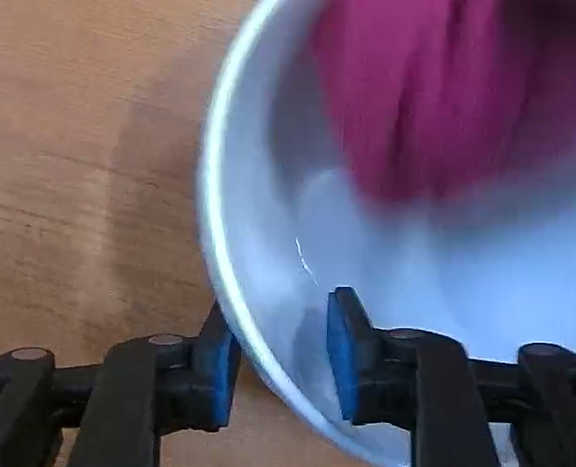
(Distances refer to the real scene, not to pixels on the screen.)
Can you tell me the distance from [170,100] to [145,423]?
5.48 inches

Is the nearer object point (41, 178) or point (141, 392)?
point (141, 392)

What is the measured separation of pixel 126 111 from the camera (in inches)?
7.59

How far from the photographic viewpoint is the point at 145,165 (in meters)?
0.19

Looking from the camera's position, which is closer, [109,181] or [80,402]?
[80,402]

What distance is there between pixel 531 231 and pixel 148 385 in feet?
0.42

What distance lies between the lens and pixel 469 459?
7.0 cm

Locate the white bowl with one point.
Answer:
[256, 207]

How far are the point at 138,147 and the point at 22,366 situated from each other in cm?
11.4

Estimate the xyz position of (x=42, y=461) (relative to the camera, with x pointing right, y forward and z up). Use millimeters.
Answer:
(-35, 81, -34)

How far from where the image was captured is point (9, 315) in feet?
0.57

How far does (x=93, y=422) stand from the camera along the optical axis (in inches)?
3.03

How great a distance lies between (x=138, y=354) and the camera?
0.321 feet

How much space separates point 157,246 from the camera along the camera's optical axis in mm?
191

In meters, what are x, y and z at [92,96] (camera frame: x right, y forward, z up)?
(-0.064, 0.190, 0.043)

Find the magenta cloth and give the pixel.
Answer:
(473, 57)

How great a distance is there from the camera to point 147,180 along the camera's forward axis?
19.2cm
